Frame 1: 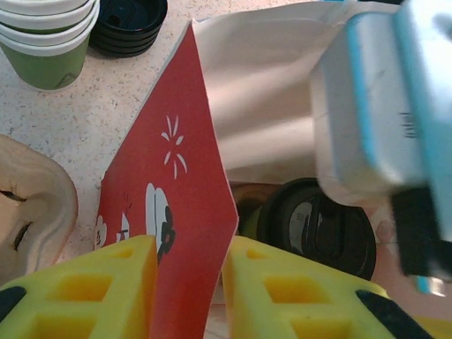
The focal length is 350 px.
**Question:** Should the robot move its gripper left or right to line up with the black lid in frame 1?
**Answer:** right

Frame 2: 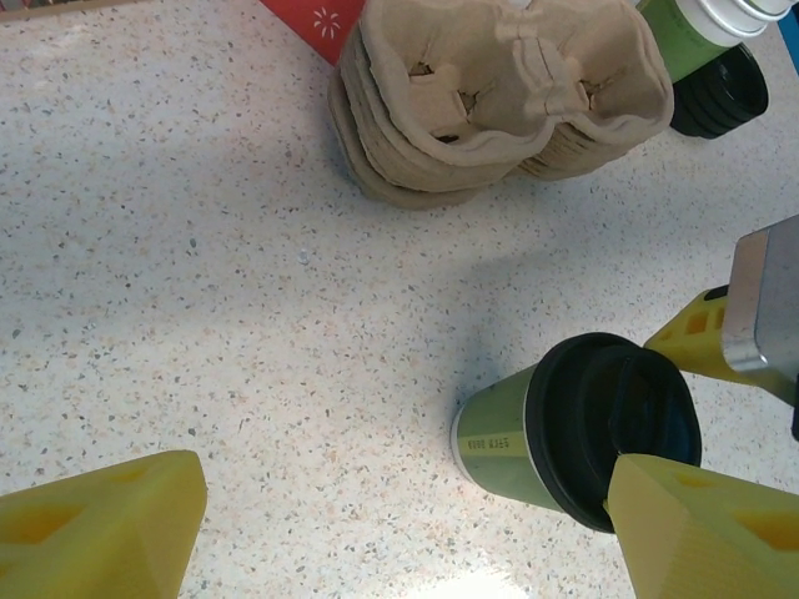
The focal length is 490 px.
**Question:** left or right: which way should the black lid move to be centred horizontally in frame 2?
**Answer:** left

